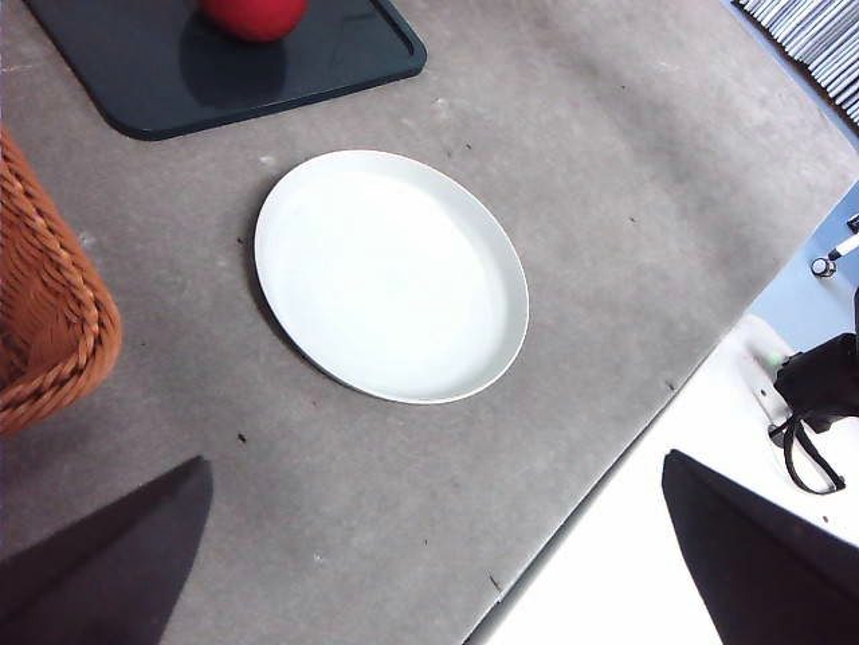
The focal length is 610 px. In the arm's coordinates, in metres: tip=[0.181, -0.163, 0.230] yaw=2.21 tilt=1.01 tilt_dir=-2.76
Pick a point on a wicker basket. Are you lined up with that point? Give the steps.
Wicker basket: at (61, 329)
Going straight down, the gripper lands at: (275, 627)
Offset right in the image: about -0.114 m
Offset up in the image: about 0.100 m
Image right, in the arm's axes = (cos(yaw), sin(yaw)) = (cos(2.21), sin(2.21)) = (-0.597, 0.803)
Image up, in the arm's axes = (-sin(yaw), cos(yaw)) = (-0.803, -0.597)
Move = offset right * image right + offset up * image up = -0.114 * (-0.597, 0.803) + 0.100 * (-0.803, -0.597) = (-0.012, -0.151) m
Target = tip + move = (0.181, -0.163) + (-0.012, -0.151) = (0.169, -0.314) m
Distance to move = sqrt((-0.012)^2 + (-0.151)^2) = 0.151 m
Lined up (within 0.02 m)? 0.151 >= 0.02, so no
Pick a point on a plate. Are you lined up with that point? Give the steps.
Plate: at (392, 276)
Going straight down, the gripper lands at: (275, 627)
Offset right in the image: about 0.044 m
Offset up in the image: about 0.209 m
Image right, in the arm's axes = (cos(yaw), sin(yaw)) = (cos(2.21), sin(2.21)) = (-0.597, 0.803)
Image up, in the arm's axes = (-sin(yaw), cos(yaw)) = (-0.803, -0.597)
Move = offset right * image right + offset up * image up = 0.044 * (-0.597, 0.803) + 0.209 * (-0.803, -0.597) = (-0.194, -0.089) m
Target = tip + move = (0.181, -0.163) + (-0.194, -0.089) = (-0.013, -0.252) m
Distance to move = sqrt((-0.194)^2 + (-0.089)^2) = 0.213 m
Lined up (within 0.02 m)? 0.213 >= 0.02, so no
